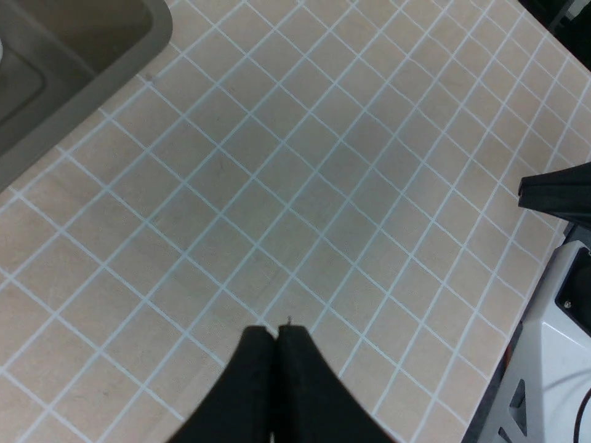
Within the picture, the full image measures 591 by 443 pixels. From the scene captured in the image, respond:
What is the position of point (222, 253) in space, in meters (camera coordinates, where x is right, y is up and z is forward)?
(-0.058, -0.026, 0.442)

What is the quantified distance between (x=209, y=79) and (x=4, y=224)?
0.21 m

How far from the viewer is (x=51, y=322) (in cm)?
37.2

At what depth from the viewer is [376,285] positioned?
0.49 meters

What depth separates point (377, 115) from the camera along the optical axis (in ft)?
1.84

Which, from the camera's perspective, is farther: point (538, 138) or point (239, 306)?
point (538, 138)

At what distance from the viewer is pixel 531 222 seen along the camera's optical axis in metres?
0.60

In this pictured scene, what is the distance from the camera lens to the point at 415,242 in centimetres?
52.7

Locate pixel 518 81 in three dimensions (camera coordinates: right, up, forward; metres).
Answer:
(0.259, 0.164, 0.672)

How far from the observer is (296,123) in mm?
517

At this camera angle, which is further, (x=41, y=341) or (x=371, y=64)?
(x=371, y=64)

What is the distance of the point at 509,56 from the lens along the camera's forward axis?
68.2 centimetres

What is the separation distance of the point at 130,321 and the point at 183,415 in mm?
77

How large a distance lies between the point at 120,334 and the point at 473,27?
0.54 metres

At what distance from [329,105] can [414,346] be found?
23.7 cm

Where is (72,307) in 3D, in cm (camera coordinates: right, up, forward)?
(-15.6, -6.0, 38.1)

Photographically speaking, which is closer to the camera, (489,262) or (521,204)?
(521,204)

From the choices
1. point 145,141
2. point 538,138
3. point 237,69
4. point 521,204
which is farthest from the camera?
point 538,138

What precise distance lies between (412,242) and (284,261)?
13.5 cm

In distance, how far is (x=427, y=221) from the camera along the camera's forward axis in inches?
21.31

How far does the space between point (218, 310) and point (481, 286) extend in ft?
0.86

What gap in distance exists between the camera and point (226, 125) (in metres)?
0.48

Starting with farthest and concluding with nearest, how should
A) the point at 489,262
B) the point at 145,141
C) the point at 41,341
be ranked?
the point at 489,262 → the point at 145,141 → the point at 41,341
